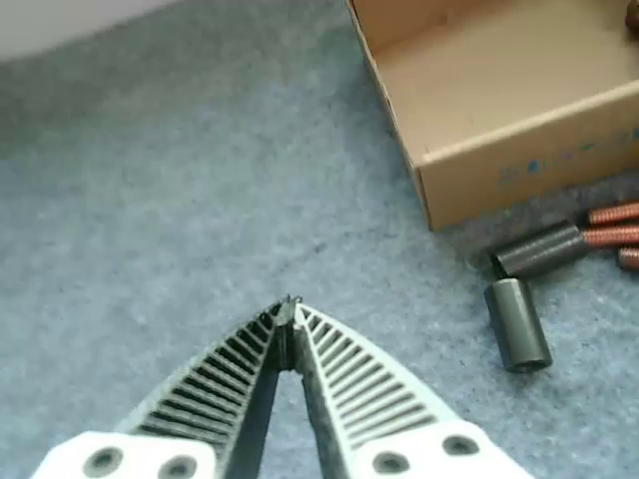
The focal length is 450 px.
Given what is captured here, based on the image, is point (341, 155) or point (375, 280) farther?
point (341, 155)

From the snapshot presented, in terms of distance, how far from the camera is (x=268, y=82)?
0.33 meters

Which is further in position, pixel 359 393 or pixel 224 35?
pixel 224 35

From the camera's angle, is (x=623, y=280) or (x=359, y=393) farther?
(x=623, y=280)

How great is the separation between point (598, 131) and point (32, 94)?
493 mm

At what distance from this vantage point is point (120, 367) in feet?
0.84

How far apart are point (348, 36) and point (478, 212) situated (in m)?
0.17

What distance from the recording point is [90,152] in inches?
14.52

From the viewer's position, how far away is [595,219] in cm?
19.4

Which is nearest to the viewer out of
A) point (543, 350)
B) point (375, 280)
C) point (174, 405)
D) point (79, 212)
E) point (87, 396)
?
point (174, 405)

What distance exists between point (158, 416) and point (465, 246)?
0.17 metres

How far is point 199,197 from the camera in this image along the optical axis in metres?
0.30

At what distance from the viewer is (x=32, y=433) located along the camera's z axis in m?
0.26

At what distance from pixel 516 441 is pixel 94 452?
6.13 inches

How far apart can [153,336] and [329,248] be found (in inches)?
4.49

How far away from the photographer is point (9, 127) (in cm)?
43.9

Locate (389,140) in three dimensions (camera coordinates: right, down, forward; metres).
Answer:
(0.041, -0.058, 0.263)

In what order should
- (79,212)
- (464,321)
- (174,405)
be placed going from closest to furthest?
(174,405) < (464,321) < (79,212)

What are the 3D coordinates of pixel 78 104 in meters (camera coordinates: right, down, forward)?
(-0.219, -0.123, 0.410)

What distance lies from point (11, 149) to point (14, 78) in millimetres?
121

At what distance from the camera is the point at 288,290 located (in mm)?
240

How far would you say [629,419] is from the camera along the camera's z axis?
6.40 inches

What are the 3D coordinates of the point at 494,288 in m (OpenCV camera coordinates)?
(0.072, 0.020, 0.187)
